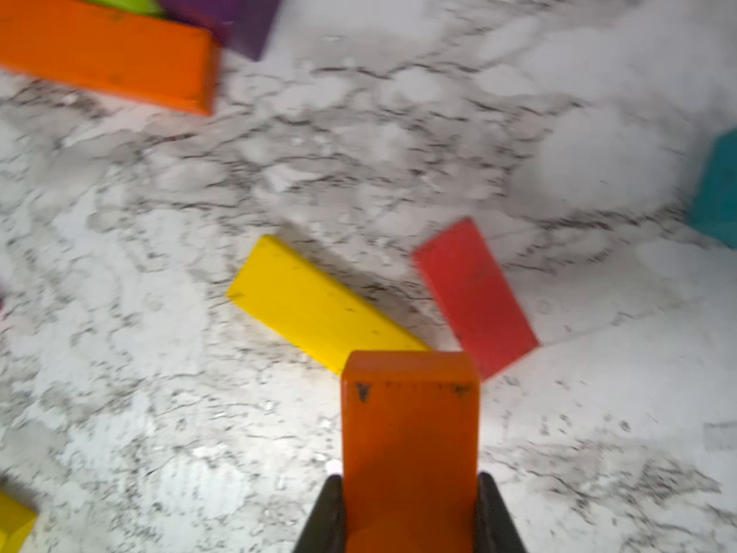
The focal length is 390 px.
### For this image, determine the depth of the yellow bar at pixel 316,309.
Roughly 16.6 centimetres from the viewpoint.

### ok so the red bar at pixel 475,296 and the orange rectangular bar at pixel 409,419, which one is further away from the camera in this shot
The red bar is the farther one.

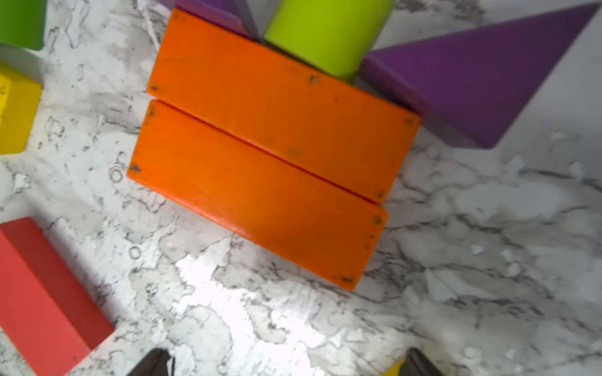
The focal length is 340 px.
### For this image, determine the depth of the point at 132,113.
Roughly 13.1 centimetres from the viewpoint.

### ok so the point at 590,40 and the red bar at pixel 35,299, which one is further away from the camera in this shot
The red bar at pixel 35,299 is the farther one.

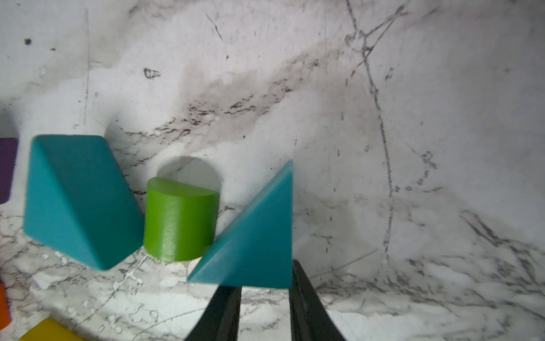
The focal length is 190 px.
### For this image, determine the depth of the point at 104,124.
Roughly 10.2 centimetres from the viewpoint.

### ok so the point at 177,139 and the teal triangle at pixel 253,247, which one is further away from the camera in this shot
The point at 177,139 is the farther one.

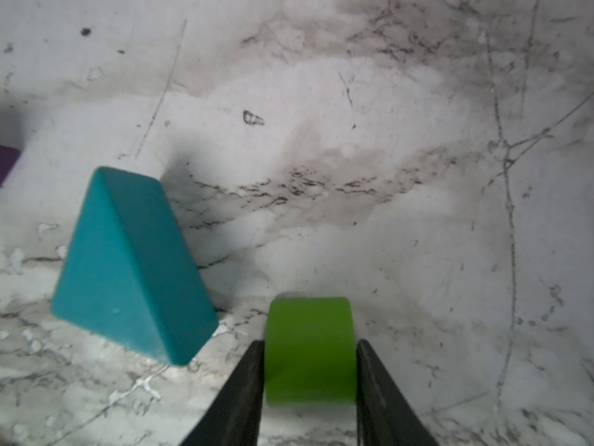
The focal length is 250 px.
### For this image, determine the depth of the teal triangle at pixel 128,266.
Roughly 7.2 centimetres from the viewpoint.

